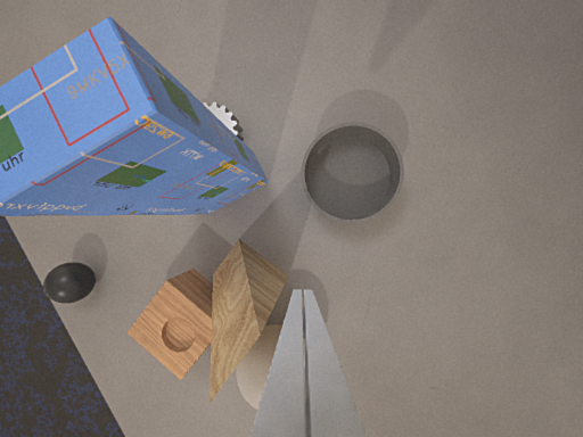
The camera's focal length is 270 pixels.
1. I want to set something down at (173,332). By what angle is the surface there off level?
approx. 1 degree
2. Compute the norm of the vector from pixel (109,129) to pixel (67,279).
approx. 24.0 cm
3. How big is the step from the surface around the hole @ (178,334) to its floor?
approx. 0.7 cm
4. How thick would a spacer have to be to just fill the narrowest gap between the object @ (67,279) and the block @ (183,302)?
approx. 6.8 cm
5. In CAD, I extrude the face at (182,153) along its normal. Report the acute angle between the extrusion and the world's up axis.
approx. 90 degrees
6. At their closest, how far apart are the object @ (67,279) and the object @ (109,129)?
approx. 12.9 cm
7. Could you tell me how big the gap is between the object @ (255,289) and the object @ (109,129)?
approx. 3.6 cm
